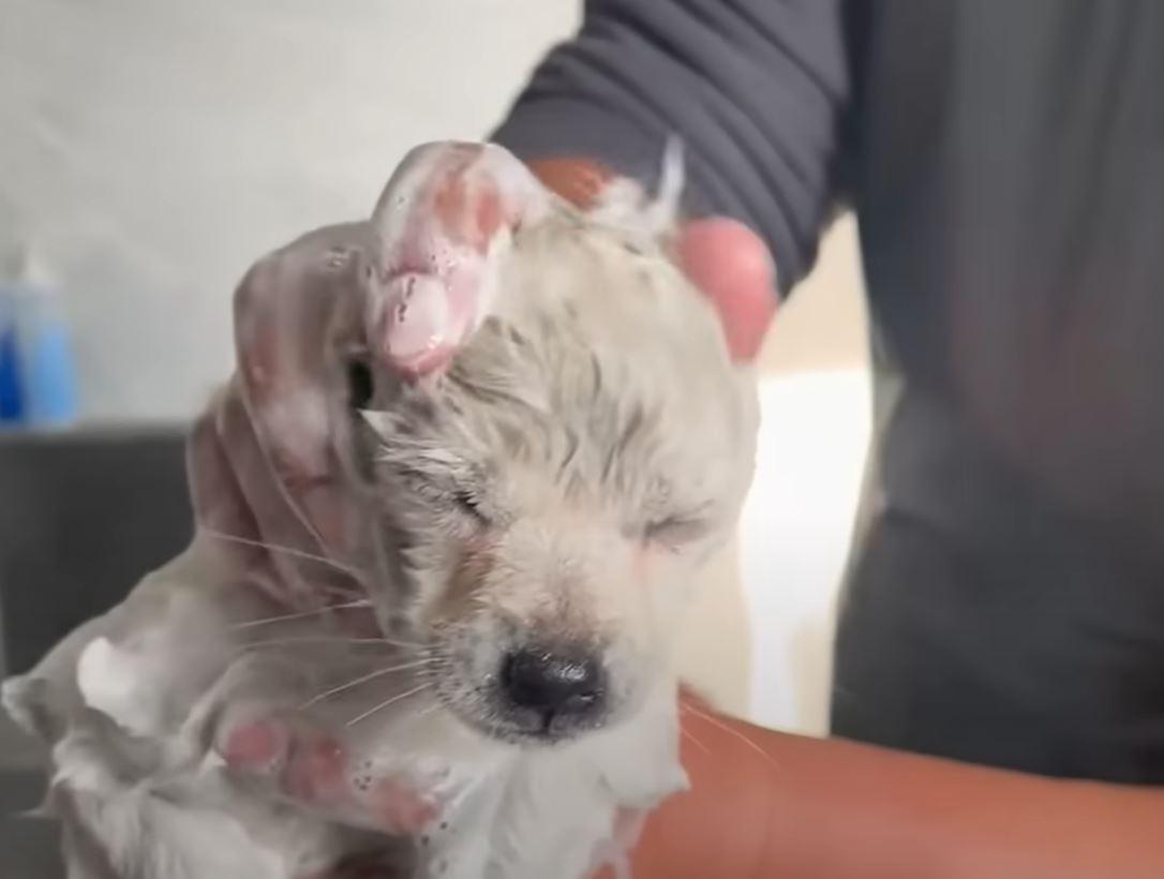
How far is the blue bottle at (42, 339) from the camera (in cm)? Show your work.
Opposite edges: (27, 250), (51, 427)
Physical span ≈ 9.1 cm
Span in pixels = sqrt((51 - 27)^2 + (427 - 250)^2) = 179 px
Focal length ≈ 1360 px
Depth = focal length * physical span / span in pixels = 1360 * 9.1 / 179 = 69.1 cm
